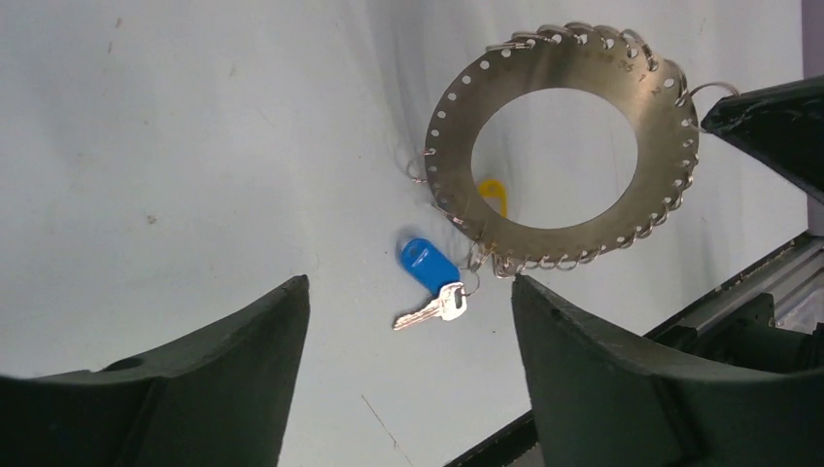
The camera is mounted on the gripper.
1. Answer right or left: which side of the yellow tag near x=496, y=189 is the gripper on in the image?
left
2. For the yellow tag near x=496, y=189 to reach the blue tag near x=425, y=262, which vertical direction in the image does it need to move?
down
